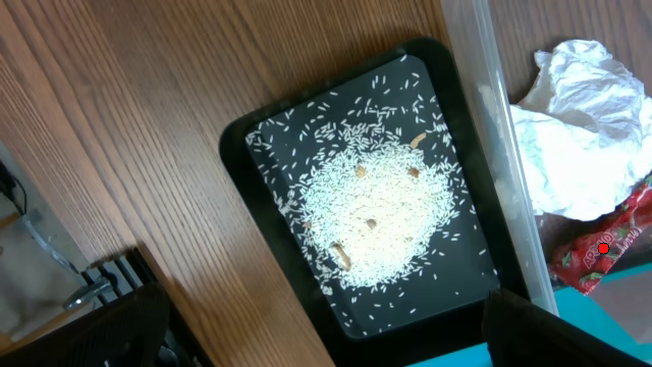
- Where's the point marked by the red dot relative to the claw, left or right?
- right
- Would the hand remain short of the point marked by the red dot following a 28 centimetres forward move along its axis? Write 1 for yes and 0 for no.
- 0
